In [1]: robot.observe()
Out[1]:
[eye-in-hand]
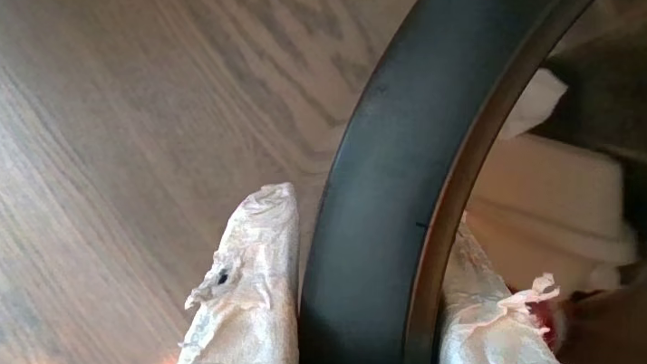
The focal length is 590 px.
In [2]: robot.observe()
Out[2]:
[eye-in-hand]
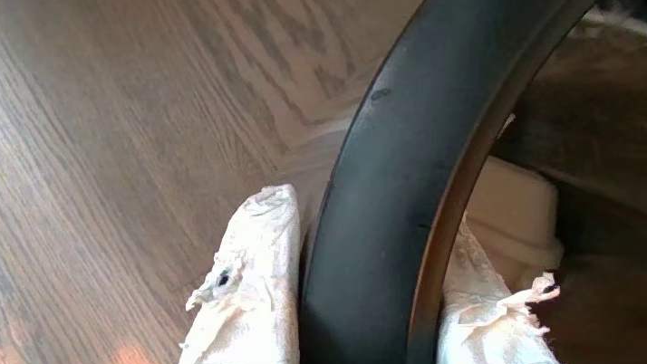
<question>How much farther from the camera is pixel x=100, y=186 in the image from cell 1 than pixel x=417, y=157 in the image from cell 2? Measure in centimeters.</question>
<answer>42.0 cm</answer>
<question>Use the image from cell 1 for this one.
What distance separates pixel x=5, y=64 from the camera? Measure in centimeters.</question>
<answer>52.6 cm</answer>
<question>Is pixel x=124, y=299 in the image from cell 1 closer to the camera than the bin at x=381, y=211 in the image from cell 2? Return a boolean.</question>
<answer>False</answer>
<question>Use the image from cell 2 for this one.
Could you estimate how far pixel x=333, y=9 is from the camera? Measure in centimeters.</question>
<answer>54.7 cm</answer>
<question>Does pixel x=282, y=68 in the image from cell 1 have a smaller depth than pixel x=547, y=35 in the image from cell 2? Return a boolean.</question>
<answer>False</answer>
